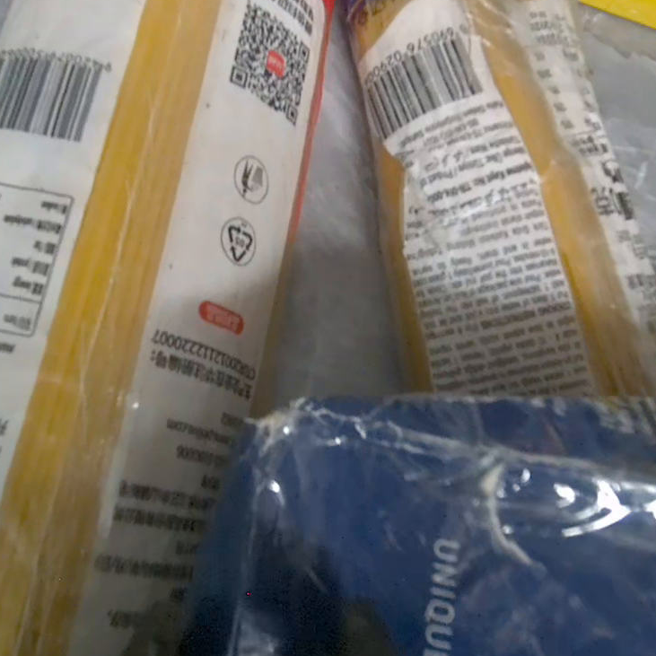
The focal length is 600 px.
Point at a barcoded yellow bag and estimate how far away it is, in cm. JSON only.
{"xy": [526, 293], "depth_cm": 15.2}
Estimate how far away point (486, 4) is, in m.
0.17
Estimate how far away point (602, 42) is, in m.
0.22
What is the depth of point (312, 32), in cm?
16.9
